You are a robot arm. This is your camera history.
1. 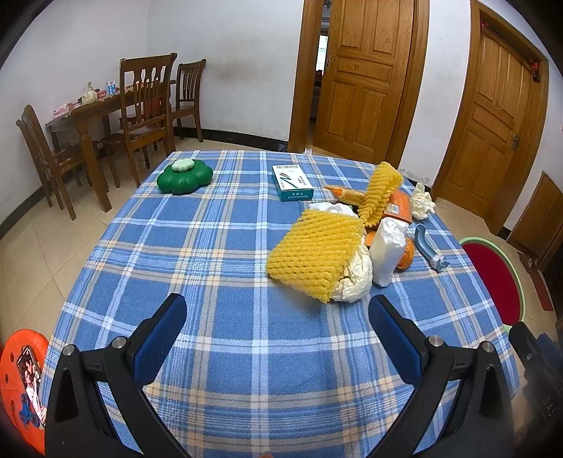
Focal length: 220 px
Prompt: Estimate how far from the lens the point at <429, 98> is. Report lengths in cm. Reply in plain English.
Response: 109.6 cm or so.

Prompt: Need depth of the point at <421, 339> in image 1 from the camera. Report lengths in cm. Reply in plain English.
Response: The camera is 6.3 cm from the point at <421, 339> in image 1.

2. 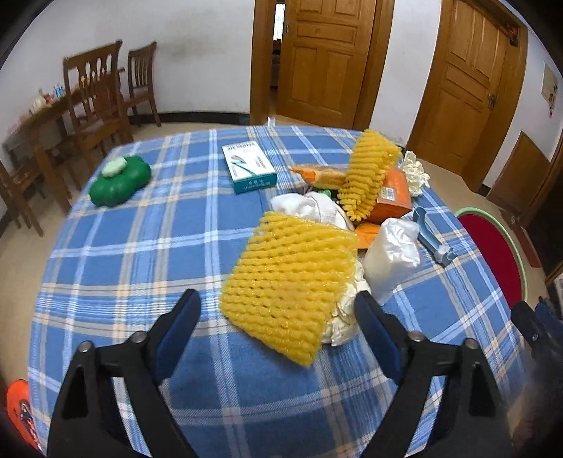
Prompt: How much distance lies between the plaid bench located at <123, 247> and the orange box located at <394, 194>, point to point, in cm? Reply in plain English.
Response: My estimate is 26.9 cm.

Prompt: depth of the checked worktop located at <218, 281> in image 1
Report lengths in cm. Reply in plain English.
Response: The depth is 20.6 cm.

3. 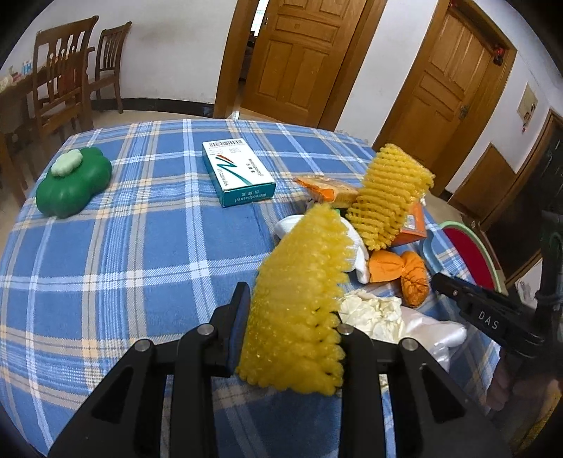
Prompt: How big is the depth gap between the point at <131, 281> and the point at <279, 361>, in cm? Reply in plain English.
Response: About 4.9 cm.

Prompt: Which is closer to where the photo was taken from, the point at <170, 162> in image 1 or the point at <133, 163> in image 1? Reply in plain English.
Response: The point at <170, 162> in image 1, it seems.

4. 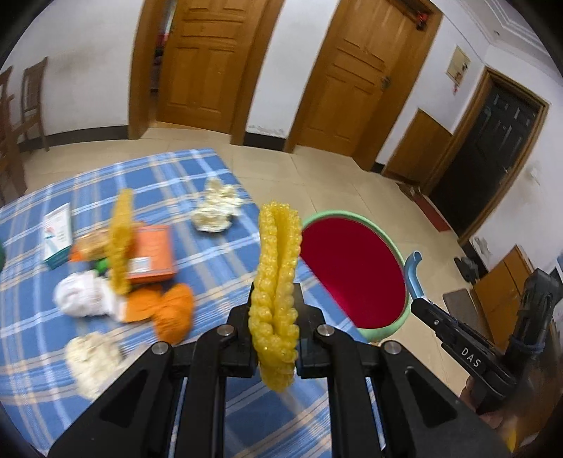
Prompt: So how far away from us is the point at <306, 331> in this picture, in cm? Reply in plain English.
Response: 7.5 cm, roughly.

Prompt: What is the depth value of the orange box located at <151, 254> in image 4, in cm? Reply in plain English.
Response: The orange box located at <151, 254> in image 4 sits about 16.1 cm away.

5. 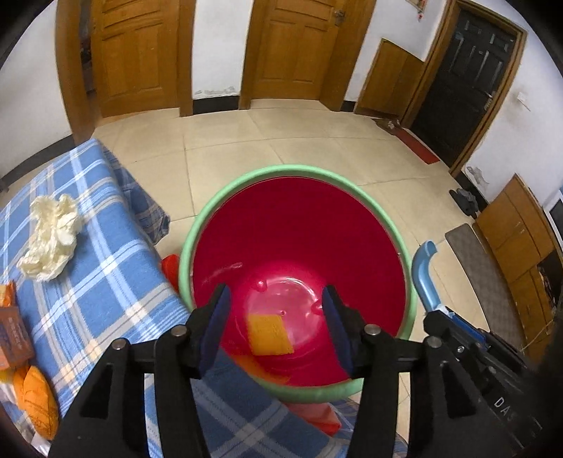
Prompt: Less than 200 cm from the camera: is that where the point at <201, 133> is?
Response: yes

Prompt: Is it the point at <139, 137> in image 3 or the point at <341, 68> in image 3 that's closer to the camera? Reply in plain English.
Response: Closer: the point at <139, 137> in image 3

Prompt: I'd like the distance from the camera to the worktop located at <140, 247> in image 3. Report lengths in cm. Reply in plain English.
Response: It's 13.8 cm away.

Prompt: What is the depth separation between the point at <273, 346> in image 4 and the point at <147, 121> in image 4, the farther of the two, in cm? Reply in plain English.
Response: Depth difference is 141.5 cm.

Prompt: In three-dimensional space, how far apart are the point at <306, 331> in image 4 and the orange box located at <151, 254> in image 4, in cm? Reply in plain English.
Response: It comes to 14.8 cm.

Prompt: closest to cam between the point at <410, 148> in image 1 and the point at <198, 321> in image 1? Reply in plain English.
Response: Looks like the point at <198, 321> in image 1.

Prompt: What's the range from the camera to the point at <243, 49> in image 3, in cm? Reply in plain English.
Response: It's roughly 124.6 cm from the lens.

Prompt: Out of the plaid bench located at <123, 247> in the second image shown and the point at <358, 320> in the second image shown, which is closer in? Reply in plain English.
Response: That would be the point at <358, 320> in the second image shown.

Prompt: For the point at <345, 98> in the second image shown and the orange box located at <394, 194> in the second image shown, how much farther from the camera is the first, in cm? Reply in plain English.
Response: About 136.5 cm.

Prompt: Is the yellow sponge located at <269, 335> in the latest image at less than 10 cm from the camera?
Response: no

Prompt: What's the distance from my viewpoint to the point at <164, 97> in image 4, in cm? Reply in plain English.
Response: 149.0 cm, roughly.

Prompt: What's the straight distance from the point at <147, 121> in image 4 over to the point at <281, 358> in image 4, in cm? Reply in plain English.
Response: Close to 211.4 cm.

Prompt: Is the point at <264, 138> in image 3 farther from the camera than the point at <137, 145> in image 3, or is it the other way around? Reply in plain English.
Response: The more distant is the point at <264, 138> in image 3.

